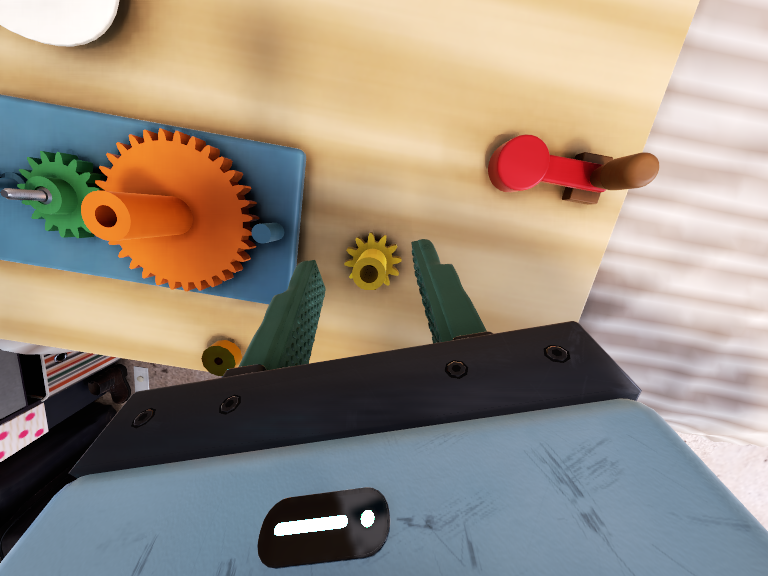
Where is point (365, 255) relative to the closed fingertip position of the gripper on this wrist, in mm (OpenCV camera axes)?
(-2, -8, 16)

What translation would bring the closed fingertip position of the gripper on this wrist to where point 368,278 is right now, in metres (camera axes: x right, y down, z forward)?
(0.000, 0.006, 0.022)

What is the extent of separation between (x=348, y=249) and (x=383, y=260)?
0.036 metres

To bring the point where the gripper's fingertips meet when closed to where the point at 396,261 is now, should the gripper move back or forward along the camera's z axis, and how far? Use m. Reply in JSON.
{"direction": "forward", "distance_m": 0.049}

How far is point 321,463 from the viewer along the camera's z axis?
47mm

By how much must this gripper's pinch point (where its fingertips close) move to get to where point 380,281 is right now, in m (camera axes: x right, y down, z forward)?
(0.007, 0.008, 0.011)

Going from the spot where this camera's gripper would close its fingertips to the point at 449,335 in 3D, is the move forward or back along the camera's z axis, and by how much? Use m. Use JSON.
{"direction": "back", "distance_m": 0.067}

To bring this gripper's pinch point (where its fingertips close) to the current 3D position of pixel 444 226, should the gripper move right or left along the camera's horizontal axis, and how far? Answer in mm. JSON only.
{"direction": "right", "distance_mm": 54}

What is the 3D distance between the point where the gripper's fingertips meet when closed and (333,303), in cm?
7.8

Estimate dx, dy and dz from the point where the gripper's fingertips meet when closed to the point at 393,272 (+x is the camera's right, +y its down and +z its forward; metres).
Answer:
(0.016, 0.001, 0.051)

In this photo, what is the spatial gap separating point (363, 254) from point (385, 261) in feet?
0.054

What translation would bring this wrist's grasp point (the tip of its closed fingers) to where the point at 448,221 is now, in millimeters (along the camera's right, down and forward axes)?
(56, -37, 51)

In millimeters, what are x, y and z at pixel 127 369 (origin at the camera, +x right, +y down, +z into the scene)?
(-1101, 350, 1198)

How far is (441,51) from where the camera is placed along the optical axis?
0.176 meters

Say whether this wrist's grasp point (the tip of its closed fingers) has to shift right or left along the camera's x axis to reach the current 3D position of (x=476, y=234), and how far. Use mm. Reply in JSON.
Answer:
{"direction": "right", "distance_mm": 77}

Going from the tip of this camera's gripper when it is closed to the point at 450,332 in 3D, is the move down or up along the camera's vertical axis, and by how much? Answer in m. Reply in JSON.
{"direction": "down", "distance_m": 0.025}

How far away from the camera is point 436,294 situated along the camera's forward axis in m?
0.103

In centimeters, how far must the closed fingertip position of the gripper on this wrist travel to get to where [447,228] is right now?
8.3

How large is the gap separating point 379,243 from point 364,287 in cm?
4.7

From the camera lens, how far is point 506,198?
0.198m
